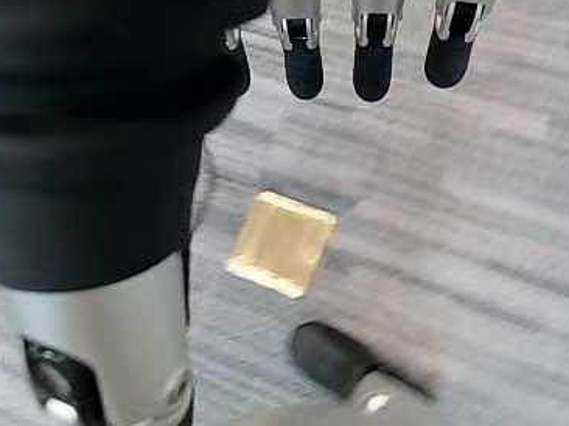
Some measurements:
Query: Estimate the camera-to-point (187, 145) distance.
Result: 62mm
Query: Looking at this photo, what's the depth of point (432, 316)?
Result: 547mm
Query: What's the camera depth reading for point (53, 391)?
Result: 73mm
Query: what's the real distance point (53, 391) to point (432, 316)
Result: 523mm
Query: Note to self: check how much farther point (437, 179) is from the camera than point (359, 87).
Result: 381mm
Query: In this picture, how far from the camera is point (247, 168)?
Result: 621mm
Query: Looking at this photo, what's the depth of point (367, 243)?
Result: 576mm
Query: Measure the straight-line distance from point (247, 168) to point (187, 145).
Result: 562mm
